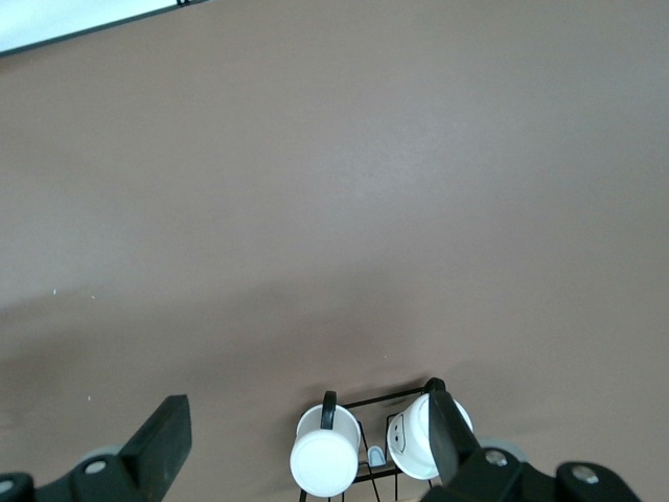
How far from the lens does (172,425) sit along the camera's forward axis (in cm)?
13.3

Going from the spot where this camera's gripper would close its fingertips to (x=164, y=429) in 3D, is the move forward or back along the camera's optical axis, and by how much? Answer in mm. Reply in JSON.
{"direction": "back", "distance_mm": 37}

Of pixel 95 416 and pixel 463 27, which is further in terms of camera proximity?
pixel 95 416

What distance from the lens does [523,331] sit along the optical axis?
24.99 inches

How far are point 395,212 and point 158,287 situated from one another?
0.39m

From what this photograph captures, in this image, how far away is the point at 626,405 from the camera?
2.108ft

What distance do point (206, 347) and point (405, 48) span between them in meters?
0.56

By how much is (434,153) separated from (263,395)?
1.538ft

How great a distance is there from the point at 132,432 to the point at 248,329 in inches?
10.48

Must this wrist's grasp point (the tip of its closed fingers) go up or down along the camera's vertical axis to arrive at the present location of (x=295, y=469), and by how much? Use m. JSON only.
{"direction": "down", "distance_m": 0.212}

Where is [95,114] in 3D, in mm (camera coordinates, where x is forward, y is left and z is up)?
(617, 372, 213)

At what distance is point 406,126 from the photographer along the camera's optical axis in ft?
2.00

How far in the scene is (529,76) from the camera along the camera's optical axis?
0.60m

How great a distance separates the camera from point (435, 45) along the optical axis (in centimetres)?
59.5

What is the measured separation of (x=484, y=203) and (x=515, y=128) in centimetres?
12.1

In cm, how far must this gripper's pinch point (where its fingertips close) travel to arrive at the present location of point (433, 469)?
42.6

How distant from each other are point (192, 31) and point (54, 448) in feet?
2.34

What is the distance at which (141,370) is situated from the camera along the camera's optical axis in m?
0.66

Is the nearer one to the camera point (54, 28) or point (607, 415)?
point (54, 28)

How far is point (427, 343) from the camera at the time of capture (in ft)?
2.10

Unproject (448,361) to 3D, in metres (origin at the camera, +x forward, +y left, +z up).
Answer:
(0.643, -0.178, -0.173)

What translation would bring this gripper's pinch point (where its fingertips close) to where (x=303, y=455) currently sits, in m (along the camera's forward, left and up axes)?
(0.338, 0.031, -0.193)

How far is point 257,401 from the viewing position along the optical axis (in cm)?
65.7

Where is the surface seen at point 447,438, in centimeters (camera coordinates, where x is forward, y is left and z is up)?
(12.2, -3.4, -5.6)
